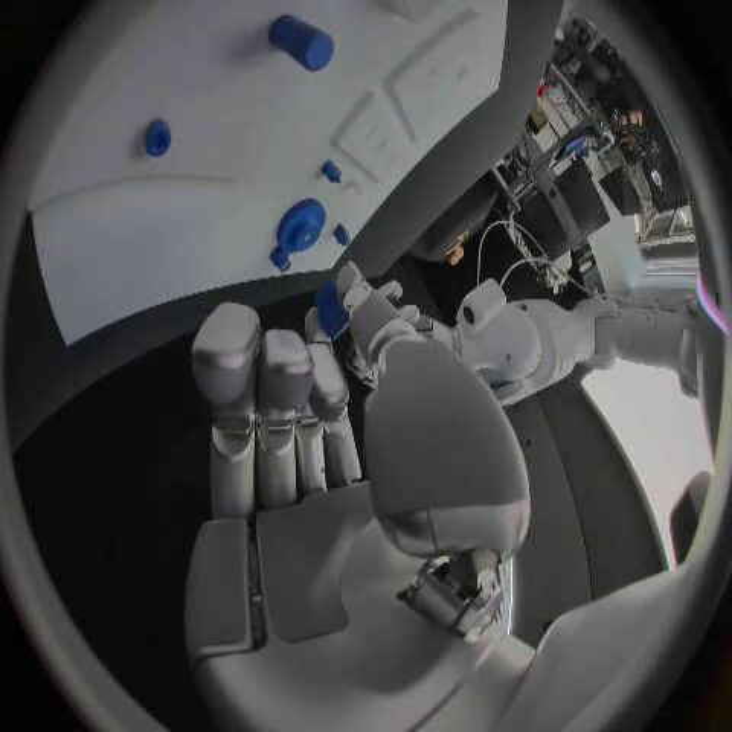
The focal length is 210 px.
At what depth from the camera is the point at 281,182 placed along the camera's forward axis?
0.476ft

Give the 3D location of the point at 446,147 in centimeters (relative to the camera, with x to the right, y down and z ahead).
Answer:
(13.9, -28.5, 24.5)

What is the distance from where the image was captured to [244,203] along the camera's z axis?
0.14 m

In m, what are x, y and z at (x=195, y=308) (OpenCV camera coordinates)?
(-0.188, -0.052, 0.186)

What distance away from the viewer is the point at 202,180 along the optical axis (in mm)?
91

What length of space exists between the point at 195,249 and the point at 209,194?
44 mm

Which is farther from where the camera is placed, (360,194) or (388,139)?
(360,194)

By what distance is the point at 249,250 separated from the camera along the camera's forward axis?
184 millimetres

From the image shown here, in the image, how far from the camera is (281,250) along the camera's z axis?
0.21 m

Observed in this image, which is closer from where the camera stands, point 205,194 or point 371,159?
point 205,194

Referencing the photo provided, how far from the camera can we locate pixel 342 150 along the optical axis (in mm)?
150

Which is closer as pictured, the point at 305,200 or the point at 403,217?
the point at 305,200

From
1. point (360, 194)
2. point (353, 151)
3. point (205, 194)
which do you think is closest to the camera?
point (205, 194)

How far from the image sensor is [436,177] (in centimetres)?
32.5

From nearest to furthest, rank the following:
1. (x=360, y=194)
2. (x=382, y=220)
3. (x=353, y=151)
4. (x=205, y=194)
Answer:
(x=205, y=194)
(x=353, y=151)
(x=360, y=194)
(x=382, y=220)

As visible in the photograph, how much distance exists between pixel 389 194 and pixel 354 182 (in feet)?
0.34

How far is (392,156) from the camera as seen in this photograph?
0.651 ft

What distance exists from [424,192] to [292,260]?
30.2cm

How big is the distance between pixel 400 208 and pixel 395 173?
0.12 m

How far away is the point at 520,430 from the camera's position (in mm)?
1981

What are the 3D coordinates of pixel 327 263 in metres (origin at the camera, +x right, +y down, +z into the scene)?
(-0.058, -0.144, 0.340)

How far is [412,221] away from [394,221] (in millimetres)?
98

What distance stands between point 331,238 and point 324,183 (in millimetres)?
105
